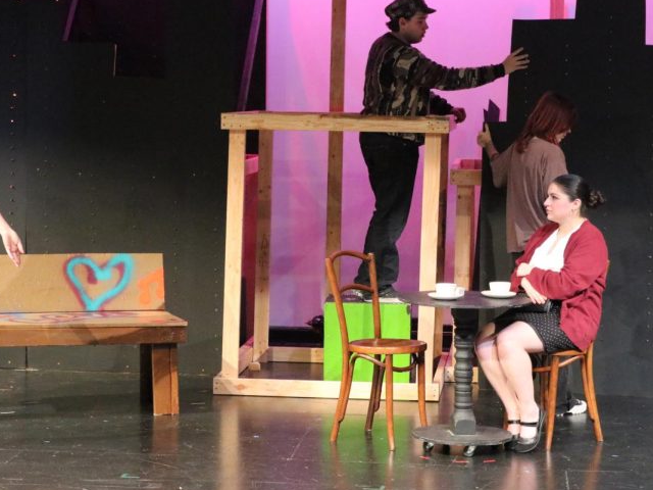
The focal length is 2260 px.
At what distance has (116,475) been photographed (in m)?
8.79

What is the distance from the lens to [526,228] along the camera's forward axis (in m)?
11.4

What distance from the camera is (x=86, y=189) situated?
41.2ft

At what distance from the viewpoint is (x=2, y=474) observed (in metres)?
8.75

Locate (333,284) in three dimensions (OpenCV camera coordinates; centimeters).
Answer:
(3, 17, 983)

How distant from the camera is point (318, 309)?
46.5 feet

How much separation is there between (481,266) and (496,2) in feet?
7.20

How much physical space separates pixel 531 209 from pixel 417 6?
118cm

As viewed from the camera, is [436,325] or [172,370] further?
[436,325]

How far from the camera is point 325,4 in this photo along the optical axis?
1378 centimetres

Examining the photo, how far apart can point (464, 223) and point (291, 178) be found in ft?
6.61

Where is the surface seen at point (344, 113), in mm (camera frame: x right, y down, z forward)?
(88, -647, 11134)

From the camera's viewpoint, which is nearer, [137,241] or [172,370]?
[172,370]

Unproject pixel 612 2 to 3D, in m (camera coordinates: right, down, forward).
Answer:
(1.47, -1.24, 11.61)

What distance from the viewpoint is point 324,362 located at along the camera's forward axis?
1161 centimetres

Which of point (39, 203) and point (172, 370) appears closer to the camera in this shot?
point (172, 370)

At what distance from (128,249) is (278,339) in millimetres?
1779

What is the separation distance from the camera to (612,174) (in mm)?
11769

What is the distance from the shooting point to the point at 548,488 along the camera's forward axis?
339 inches

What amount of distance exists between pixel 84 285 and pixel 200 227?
4.63 feet

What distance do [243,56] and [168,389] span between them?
2.92 m
